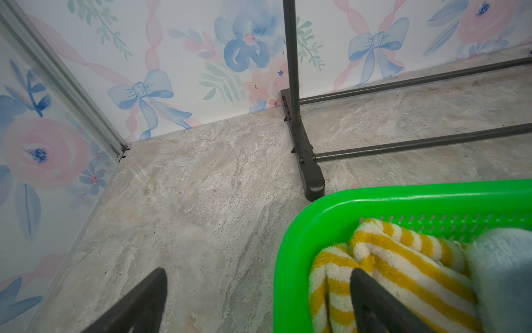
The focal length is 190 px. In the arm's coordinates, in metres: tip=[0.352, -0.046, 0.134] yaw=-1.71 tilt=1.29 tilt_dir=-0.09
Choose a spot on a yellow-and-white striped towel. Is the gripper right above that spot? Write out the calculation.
Yellow-and-white striped towel: at (418, 265)
Going straight down, the gripper lands at: (270, 292)
Offset right in the image ≈ 0.097 m
Offset up in the image ≈ 0.014 m
Image right, in the arm's axes = (cos(yaw), sin(yaw)) = (cos(-1.71), sin(-1.71)) = (-0.139, -0.990)
Image up, in the arm's axes = (-sin(yaw), cos(yaw)) = (0.990, -0.139)
Move = offset right * image right + offset up * image up = 0.097 * (-0.139, -0.990) + 0.014 * (0.990, -0.139) = (0.000, -0.098) m
New position = tip + move = (0.352, -0.046) + (0.000, -0.098) = (0.352, -0.144) m
Distance to move = sqrt(0.000^2 + (-0.098)^2) = 0.098 m
Lined up (within 0.02 m)? 0.098 >= 0.02, so no
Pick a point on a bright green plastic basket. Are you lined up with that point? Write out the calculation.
Bright green plastic basket: at (447, 211)
Going straight down, the gripper lands at: (270, 292)
Offset right in the image ≈ 0.131 m
Offset up in the image ≈ 0.044 m
Image right, in the arm's axes = (cos(yaw), sin(yaw)) = (cos(-1.71), sin(-1.71)) = (-0.139, -0.990)
Image up, in the arm's axes = (-sin(yaw), cos(yaw)) = (0.990, -0.139)
Move = offset right * image right + offset up * image up = 0.131 * (-0.139, -0.990) + 0.044 * (0.990, -0.139) = (0.025, -0.136) m
New position = tip + move = (0.352, -0.046) + (0.025, -0.136) = (0.377, -0.182) m
Distance to move = sqrt(0.025^2 + (-0.136)^2) = 0.138 m
Lined up (within 0.02 m)? 0.138 >= 0.02, so no
